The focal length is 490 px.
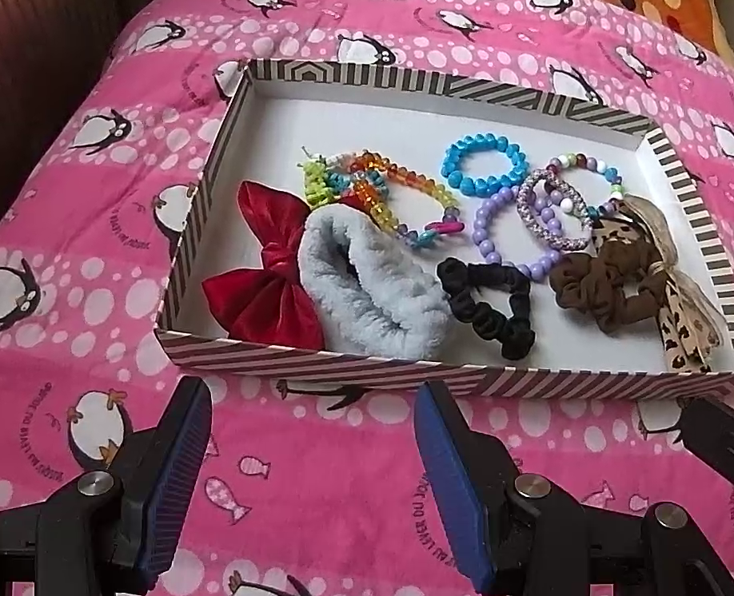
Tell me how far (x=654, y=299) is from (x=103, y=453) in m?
0.300

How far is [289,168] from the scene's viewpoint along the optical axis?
30.5 cm

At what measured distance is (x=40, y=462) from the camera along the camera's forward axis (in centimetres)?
18.8

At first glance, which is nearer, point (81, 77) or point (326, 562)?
point (326, 562)

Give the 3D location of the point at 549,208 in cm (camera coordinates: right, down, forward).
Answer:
(11.9, -5.7, 30.1)

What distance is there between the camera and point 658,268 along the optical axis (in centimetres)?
26.1

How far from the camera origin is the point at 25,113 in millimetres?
405

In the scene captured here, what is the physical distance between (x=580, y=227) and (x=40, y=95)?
0.541 metres

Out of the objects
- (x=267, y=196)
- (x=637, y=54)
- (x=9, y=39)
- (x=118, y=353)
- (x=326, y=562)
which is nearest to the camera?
(x=326, y=562)

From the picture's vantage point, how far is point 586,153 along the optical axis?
35.3 cm

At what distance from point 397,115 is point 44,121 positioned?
400 millimetres

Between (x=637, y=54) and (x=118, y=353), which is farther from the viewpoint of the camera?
(x=637, y=54)

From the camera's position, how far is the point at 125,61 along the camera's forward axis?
352mm

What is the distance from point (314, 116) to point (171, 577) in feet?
0.991

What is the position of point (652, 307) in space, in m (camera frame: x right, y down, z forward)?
(0.164, 0.007, 0.249)

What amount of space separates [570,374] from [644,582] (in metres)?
0.154

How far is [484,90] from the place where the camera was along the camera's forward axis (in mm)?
334

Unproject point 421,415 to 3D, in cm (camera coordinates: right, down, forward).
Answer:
(1.4, 2.8, 11.8)

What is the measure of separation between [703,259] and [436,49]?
10.97 inches

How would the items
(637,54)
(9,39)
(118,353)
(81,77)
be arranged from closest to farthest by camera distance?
1. (118,353)
2. (9,39)
3. (637,54)
4. (81,77)

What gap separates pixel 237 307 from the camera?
0.743 feet

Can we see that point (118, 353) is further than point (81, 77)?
No

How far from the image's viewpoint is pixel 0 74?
1.136 ft
